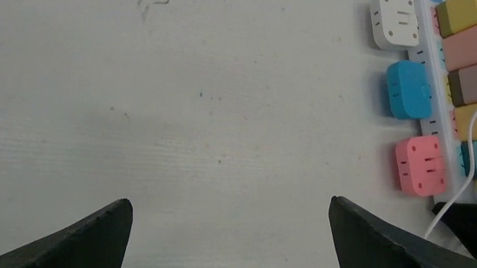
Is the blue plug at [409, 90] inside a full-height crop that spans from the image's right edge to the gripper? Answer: yes
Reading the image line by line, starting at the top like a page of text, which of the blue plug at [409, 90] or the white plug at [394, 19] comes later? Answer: the blue plug
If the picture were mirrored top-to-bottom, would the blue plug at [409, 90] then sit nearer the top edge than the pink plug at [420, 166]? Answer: no
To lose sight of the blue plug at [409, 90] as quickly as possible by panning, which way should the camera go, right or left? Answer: left
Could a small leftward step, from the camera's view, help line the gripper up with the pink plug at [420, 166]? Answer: no
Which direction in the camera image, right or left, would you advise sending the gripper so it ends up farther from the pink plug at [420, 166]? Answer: left
